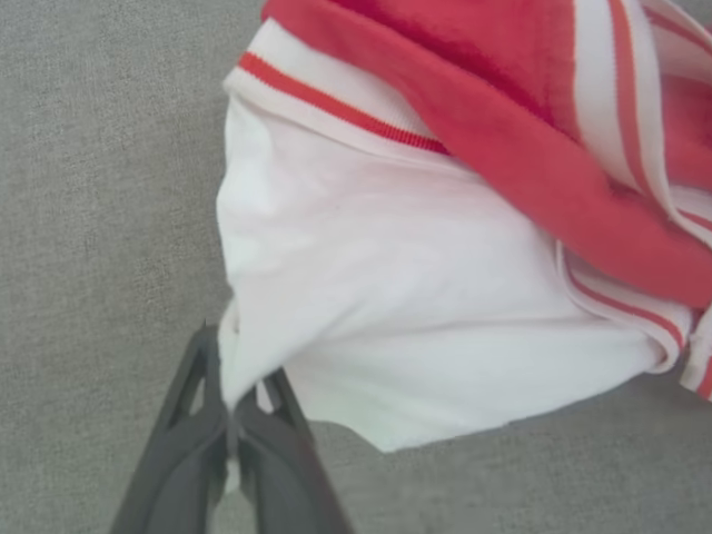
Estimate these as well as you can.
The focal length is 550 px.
Identify the one closer to the camera: the surface at (2, 231) or the surface at (122, 9).
(A) the surface at (122, 9)
(B) the surface at (2, 231)
B
The surface at (698, 322) or the surface at (70, 288), farther from camera?
(A) the surface at (698, 322)
(B) the surface at (70, 288)
B
What is the depth value of the surface at (393, 500)?
(A) 19.4 cm
(B) 11.0 cm
(C) 6.2 cm
(D) 34.3 cm
A
what is distance between the surface at (2, 231) and the surface at (122, 9)
(A) 8.7 cm
(B) 12.7 cm
B
What distance separates the surface at (48, 215) from the camera?
(A) 42.5 cm
(B) 84.6 cm
(C) 21.4 cm
C
Distance of the surface at (200, 229) from the lens?
(A) 49.3 cm
(B) 21.4 cm
(C) 32.4 cm
B
